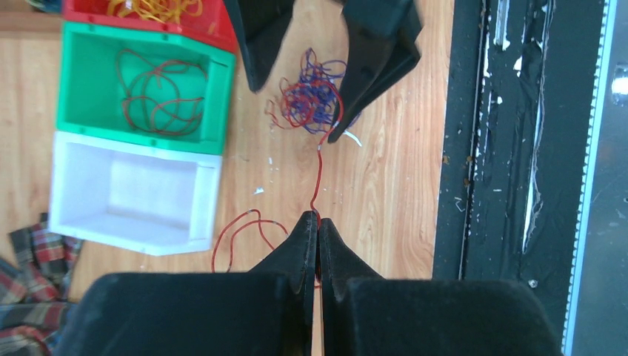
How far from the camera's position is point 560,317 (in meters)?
0.377

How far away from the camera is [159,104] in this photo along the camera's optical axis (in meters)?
0.421

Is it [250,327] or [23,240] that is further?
[23,240]

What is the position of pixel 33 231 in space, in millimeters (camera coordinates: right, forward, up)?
(-415, 459, -72)

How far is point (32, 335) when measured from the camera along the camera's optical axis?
437 mm

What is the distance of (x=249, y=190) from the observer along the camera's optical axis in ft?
1.377

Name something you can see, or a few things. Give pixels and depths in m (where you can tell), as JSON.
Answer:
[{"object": "red wire", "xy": [320, 167]}, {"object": "green bin", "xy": [215, 104], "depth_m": 0.375}, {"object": "black rail", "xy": [503, 148], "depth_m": 0.373}, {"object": "white bin", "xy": [207, 196], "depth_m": 0.390}]

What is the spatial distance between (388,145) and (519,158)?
0.500 feet

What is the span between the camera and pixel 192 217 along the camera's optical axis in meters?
0.386

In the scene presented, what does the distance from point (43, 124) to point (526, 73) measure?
641mm

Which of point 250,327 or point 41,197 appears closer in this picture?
point 250,327

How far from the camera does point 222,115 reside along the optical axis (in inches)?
15.02

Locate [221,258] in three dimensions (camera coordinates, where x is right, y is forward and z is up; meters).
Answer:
(-0.133, 0.433, -0.105)

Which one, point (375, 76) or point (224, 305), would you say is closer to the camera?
point (224, 305)

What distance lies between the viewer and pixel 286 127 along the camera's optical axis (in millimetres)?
406

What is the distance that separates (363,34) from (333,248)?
0.089m

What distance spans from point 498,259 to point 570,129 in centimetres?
17.0

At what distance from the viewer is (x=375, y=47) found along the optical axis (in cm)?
13.7
